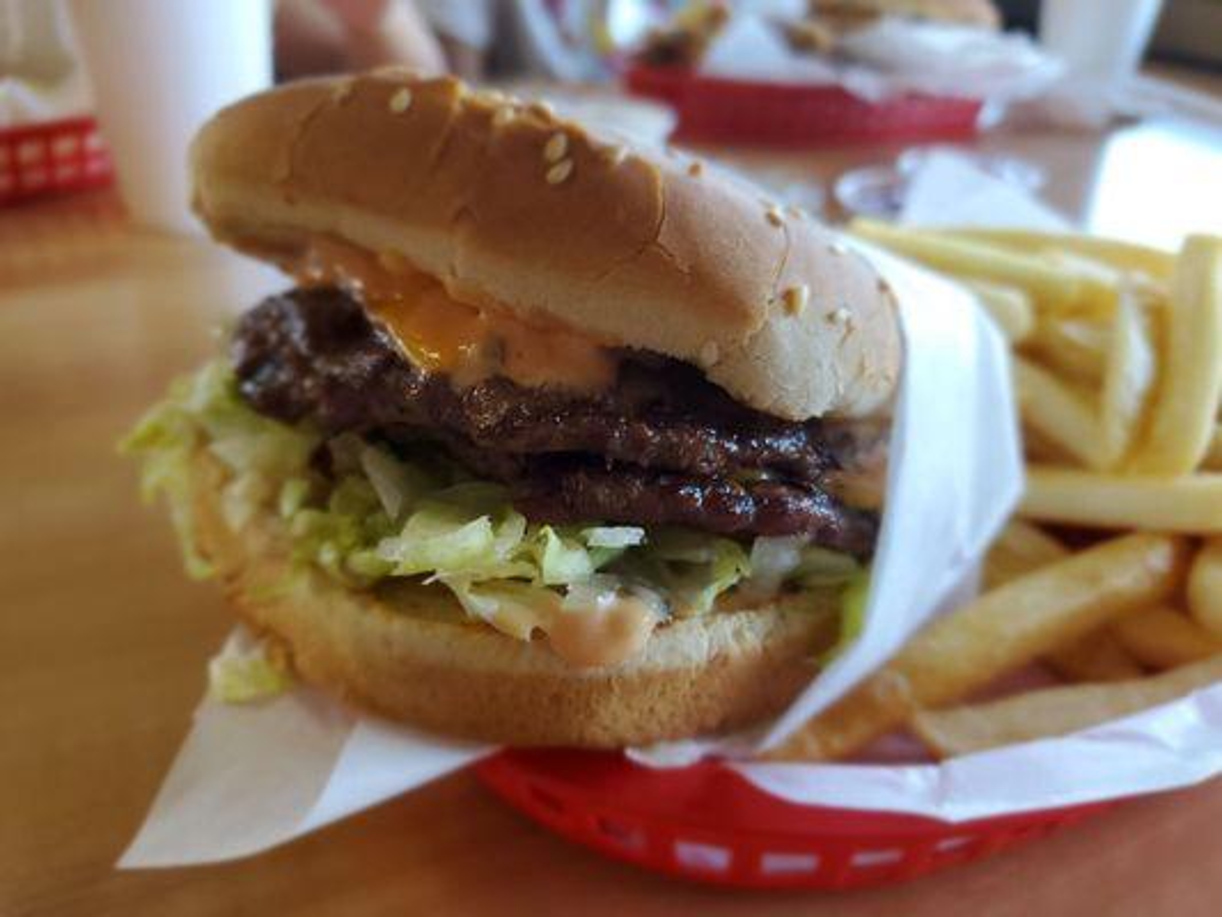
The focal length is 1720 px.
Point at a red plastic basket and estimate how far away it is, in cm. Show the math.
Pixel: (739, 824)
Opposite edges: (482, 778), (1106, 805)
Size in the image = √((1106 − 482)² + (805 − 778)²) = 625 px
True size ≈ 9.7 cm
Depth = focal length × true size ÷ size in the image = 1720 × 9.7 ÷ 625 = 26.7 cm
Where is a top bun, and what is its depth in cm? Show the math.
Pixel: (555, 230)
Opposite edges: (212, 120), (899, 347)
Size in the image = √((899 − 212)² + (347 − 120)²) = 724 px
True size ≈ 11.2 cm
Depth = focal length × true size ÷ size in the image = 1720 × 11.2 ÷ 724 = 26.6 cm
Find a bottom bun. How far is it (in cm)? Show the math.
Pixel: (500, 668)
Opposite edges: (230, 599), (789, 700)
Size in the image = √((789 − 230)² + (700 − 599)²) = 568 px
True size ≈ 9.2 cm
Depth = focal length × true size ÷ size in the image = 1720 × 9.2 ÷ 568 = 27.9 cm
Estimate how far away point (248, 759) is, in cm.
28.2
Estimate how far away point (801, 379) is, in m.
0.269
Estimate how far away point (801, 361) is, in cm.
26.9
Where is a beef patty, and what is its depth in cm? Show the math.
Pixel: (558, 432)
Opposite edges: (232, 349), (874, 519)
Size in the image = √((874 − 232)² + (519 − 349)²) = 664 px
True size ≈ 10.7 cm
Depth = focal length × true size ÷ size in the image = 1720 × 10.7 ÷ 664 = 27.7 cm
